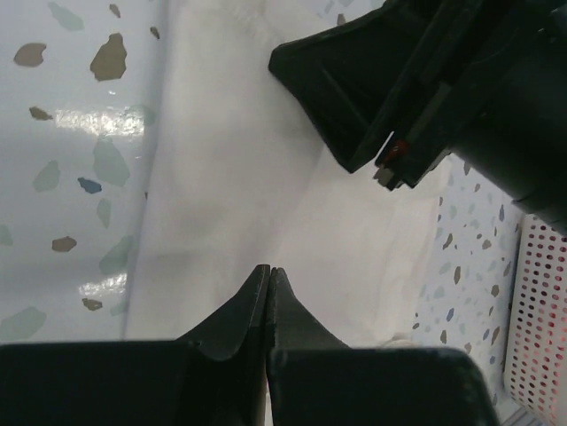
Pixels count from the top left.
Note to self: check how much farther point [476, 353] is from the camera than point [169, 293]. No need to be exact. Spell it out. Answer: Twenty-two centimetres
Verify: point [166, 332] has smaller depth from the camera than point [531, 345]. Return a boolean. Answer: True
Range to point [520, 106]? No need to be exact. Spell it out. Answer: Eleven centimetres
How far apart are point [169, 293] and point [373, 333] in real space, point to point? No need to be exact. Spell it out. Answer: Nineteen centimetres
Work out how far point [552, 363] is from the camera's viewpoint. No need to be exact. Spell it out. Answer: Forty-one centimetres
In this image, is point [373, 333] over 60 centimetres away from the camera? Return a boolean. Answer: False
